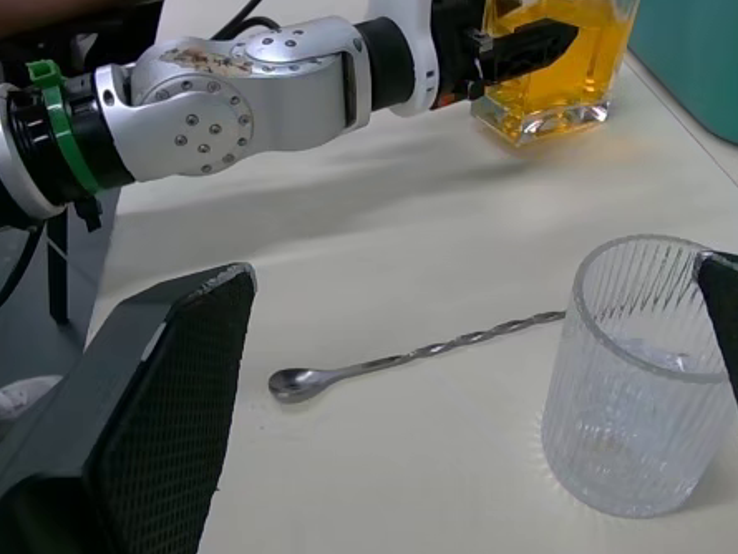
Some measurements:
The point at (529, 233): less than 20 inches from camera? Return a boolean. true
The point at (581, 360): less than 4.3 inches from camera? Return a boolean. false
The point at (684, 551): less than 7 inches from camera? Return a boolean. false
